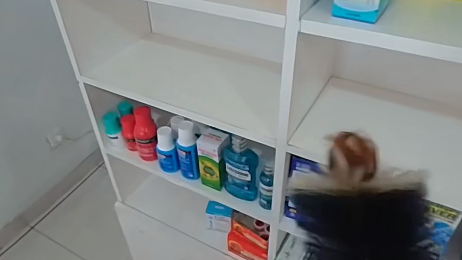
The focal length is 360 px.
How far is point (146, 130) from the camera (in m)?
0.831
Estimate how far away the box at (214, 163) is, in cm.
78.5
